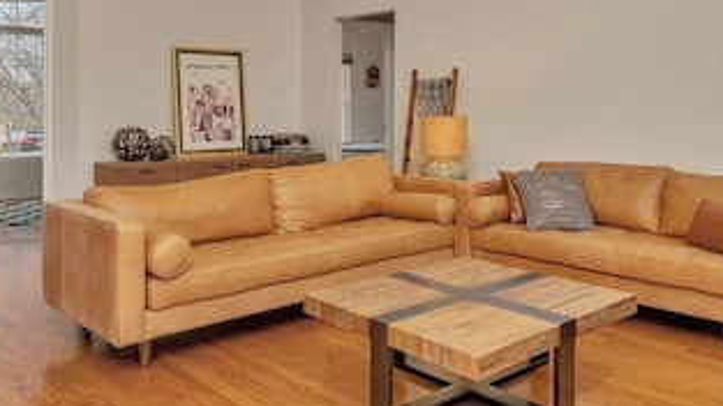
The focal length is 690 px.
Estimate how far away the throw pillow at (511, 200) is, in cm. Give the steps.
Edges: (507, 170), (519, 224)
Physical size ≈ 35.4 cm
Size in the image = √((519 − 507)² + (224 − 170)²) = 55 px
Depth = focal length × physical size / size in the image = 690 × 35.4 / 55 = 444.1 cm
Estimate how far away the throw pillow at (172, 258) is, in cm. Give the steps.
Edges: (167, 230), (167, 280)
Physical size ≈ 22.0 cm
Size in the image = 280 − 230 = 50 px
Depth = focal length × physical size / size in the image = 690 × 22.0 / 50 = 303.6 cm
